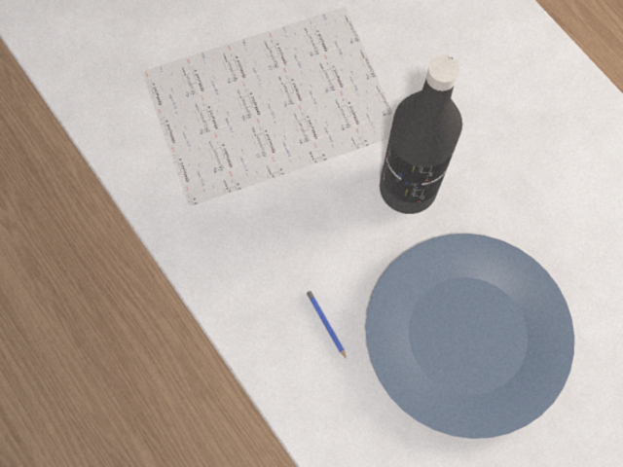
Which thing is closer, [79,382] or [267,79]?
[267,79]

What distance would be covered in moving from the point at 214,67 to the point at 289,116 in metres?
0.13

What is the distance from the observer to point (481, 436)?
3.262 feet

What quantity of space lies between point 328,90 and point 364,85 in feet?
0.16

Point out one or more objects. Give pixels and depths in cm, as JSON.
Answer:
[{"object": "bottle", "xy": [421, 140], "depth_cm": 91.5}]

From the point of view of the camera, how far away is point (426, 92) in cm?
86.1

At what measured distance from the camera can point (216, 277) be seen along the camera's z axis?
3.520ft

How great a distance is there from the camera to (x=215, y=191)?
3.645ft

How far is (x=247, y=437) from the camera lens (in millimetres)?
1707

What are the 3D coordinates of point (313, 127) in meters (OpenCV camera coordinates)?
(0.003, -0.140, 1.142)

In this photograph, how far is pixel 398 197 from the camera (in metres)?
1.06

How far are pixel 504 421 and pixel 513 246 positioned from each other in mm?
216

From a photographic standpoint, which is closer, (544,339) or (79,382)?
(544,339)

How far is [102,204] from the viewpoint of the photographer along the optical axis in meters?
1.87

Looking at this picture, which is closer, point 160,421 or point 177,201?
point 177,201

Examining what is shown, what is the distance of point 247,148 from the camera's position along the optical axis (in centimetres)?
113.1

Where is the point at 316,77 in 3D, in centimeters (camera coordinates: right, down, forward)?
(0.7, -21.2, 116.7)

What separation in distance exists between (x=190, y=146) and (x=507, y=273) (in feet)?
1.44
